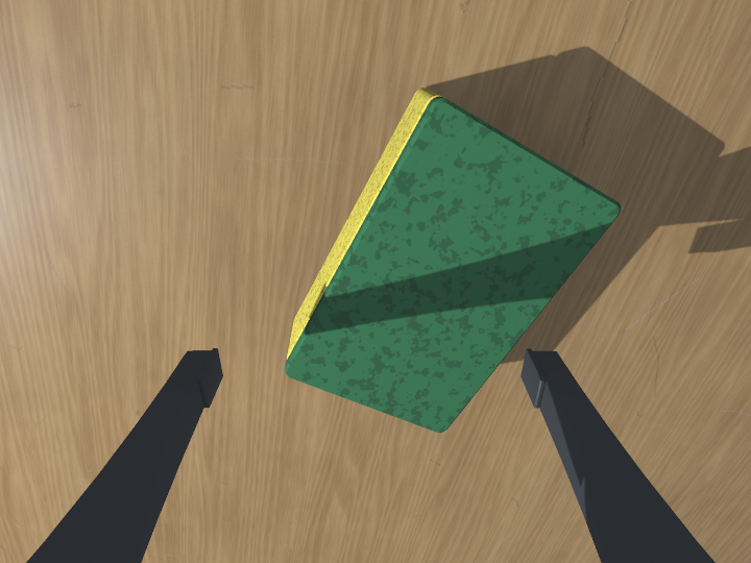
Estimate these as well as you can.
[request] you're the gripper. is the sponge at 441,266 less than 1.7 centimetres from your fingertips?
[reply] No.
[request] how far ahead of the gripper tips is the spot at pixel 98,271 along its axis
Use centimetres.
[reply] 4.7 centimetres.
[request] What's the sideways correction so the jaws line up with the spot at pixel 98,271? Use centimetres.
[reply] Left by 10.5 centimetres.
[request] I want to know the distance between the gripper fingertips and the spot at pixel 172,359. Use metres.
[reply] 0.104 metres.
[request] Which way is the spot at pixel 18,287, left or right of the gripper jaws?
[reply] Left.
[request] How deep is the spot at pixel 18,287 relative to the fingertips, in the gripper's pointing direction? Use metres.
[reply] 0.045 metres.
